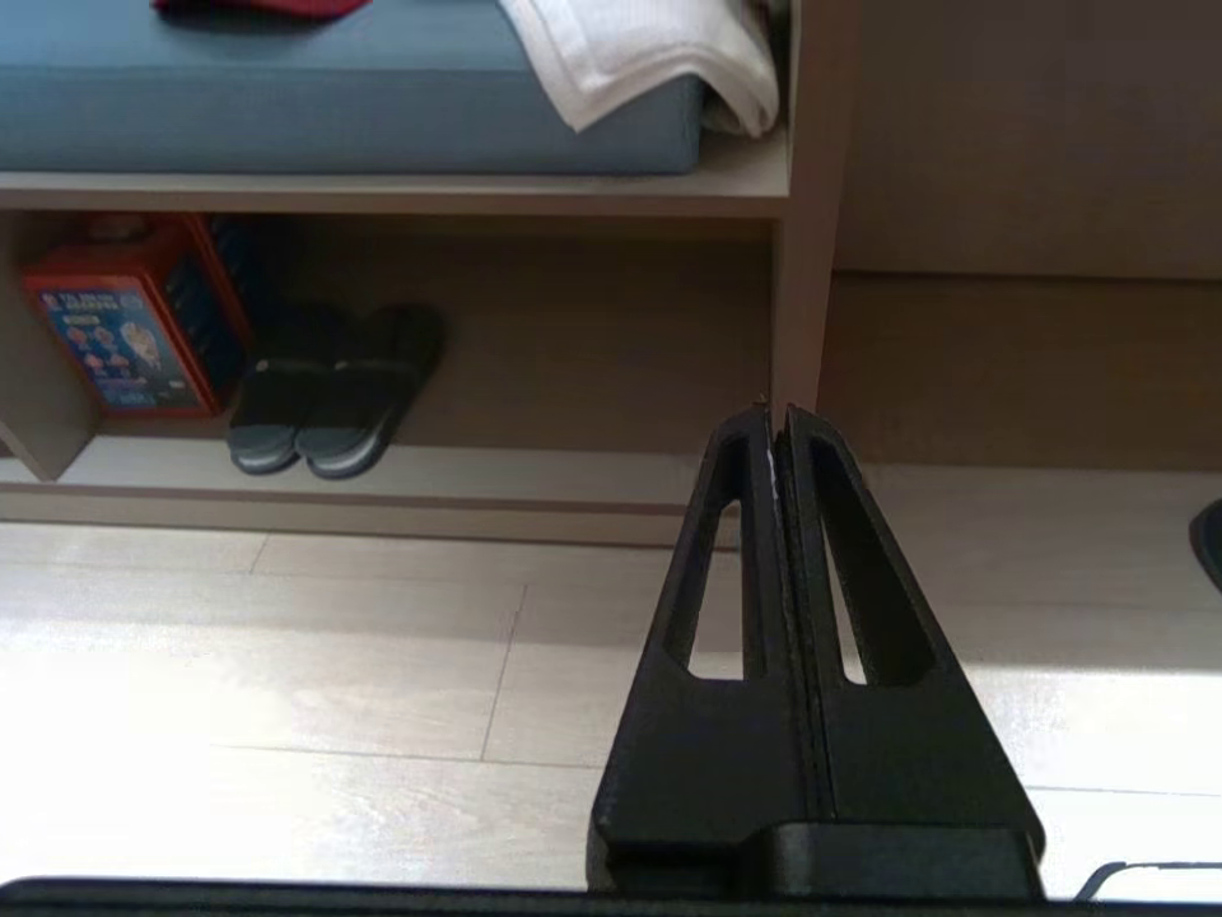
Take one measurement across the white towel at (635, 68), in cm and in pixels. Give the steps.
Physical span ≈ 17.8 cm
Edge pixels: (535, 68), (774, 68)
Span in the image = 774 − 535 = 239 px
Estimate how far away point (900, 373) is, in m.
1.093
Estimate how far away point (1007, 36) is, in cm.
99.7
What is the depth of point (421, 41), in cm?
58.7
